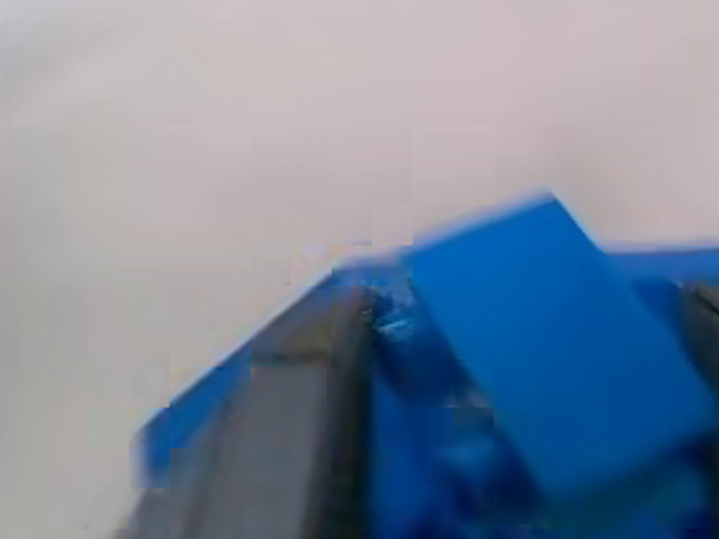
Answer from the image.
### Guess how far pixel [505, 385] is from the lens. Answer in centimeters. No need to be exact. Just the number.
9

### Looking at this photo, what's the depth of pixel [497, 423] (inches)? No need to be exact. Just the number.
3

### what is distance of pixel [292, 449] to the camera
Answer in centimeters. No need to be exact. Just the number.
7

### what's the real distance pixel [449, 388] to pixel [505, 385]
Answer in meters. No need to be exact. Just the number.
0.01

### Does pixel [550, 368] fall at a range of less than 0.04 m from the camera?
No

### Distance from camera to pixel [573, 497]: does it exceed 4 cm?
Yes

